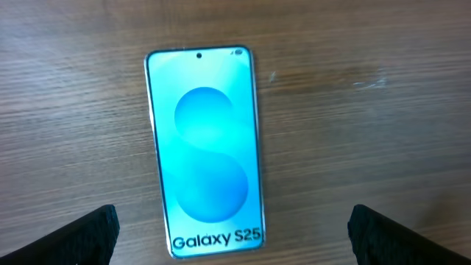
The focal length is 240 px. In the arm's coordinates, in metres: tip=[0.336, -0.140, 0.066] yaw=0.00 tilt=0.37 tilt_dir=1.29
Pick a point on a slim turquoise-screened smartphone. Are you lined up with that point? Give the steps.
Slim turquoise-screened smartphone: at (204, 150)
Going straight down, the gripper lands at: (223, 170)
Error right in the image ≈ -0.013 m
Error up in the image ≈ 0.014 m
Image right, in the arm's axes = (cos(yaw), sin(yaw)) = (cos(0.00), sin(0.00)) = (1.000, 0.000)
Image up, in the arm's axes = (-sin(yaw), cos(yaw)) = (0.000, 1.000)
Move = error right × image right + error up × image up = -0.013 × (1.000, 0.000) + 0.014 × (0.000, 1.000) = (-0.013, 0.014) m
Target = tip + move = (0.336, -0.140) + (-0.013, 0.014) = (0.323, -0.126) m
Length of the move = √((-0.013)² + 0.014²) = 0.019 m
Lined up (within 0.02 m)? 0.019 < 0.02, so yes
